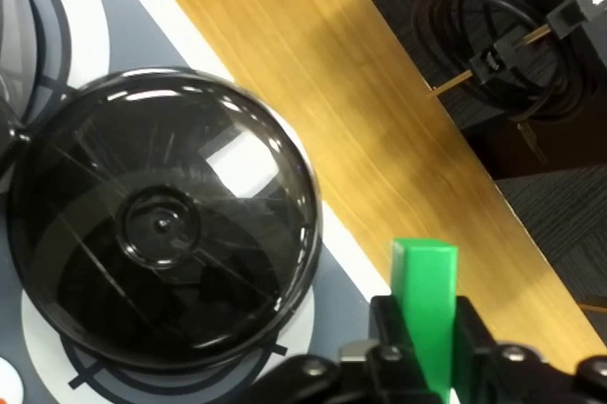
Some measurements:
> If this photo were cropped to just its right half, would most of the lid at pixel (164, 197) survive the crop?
no
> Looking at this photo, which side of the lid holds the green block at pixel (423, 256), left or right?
right
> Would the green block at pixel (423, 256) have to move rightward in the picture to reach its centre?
no
